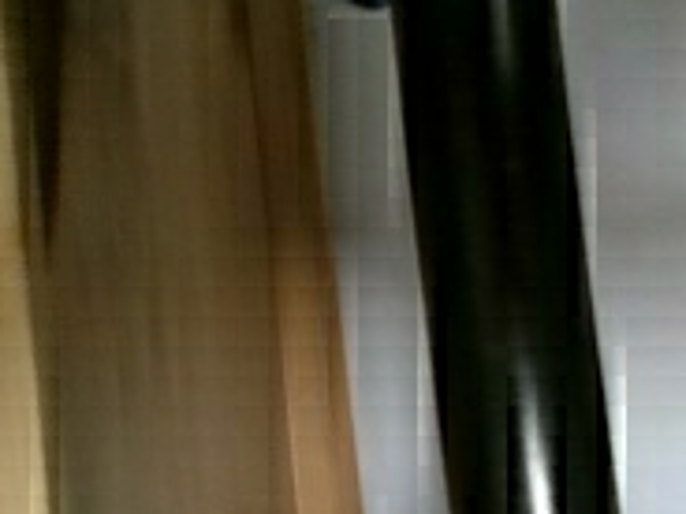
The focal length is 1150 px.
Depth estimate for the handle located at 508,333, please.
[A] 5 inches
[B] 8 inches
A

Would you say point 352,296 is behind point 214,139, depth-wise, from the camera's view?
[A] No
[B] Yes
B

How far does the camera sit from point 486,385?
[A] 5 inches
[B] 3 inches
A

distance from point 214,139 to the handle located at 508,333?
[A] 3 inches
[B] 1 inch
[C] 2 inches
A

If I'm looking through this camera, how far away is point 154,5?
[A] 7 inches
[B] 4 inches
A

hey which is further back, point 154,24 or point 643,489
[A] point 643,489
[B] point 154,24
A

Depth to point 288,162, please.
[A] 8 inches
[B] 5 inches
A

